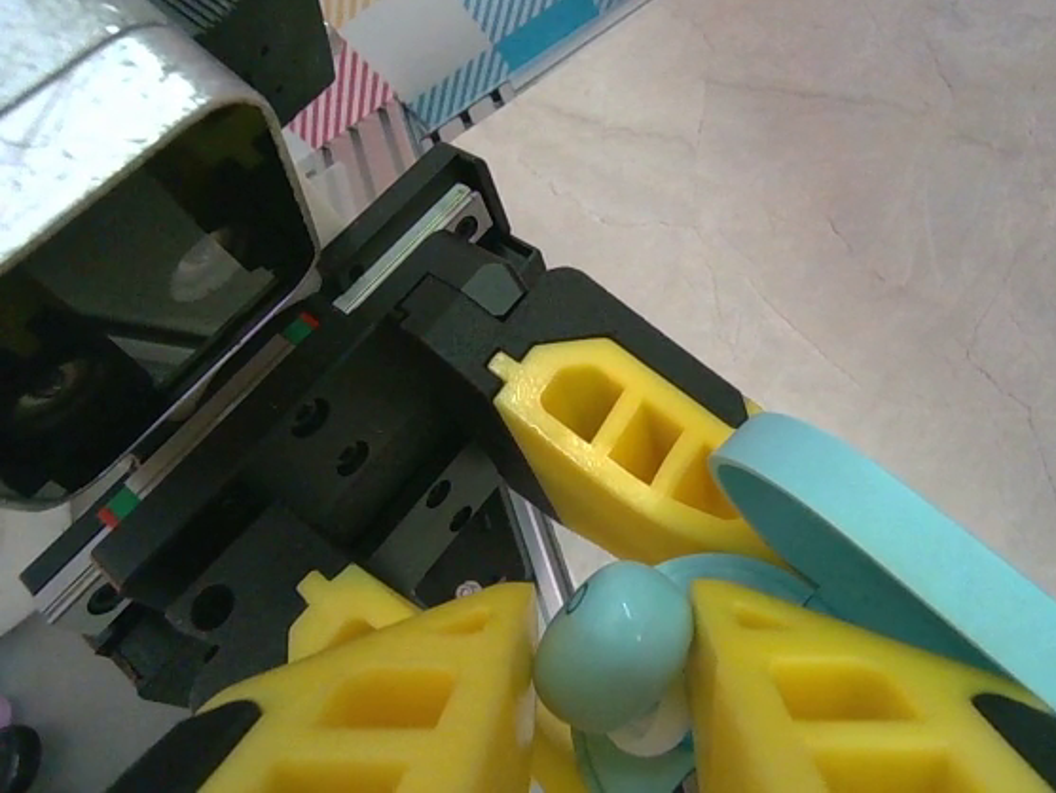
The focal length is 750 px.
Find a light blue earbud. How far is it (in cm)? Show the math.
Pixel: (613, 649)
Edge pixels: (562, 718), (666, 580)
Size in the image = √((666 - 562)² + (718 - 580)²) = 173 px
True size ≈ 1.8 cm
Depth = focal length · true size / size in the image = 750 · 1.8 / 173 = 7.8 cm
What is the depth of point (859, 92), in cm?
43.0
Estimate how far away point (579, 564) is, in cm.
39.2
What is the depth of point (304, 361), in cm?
11.2
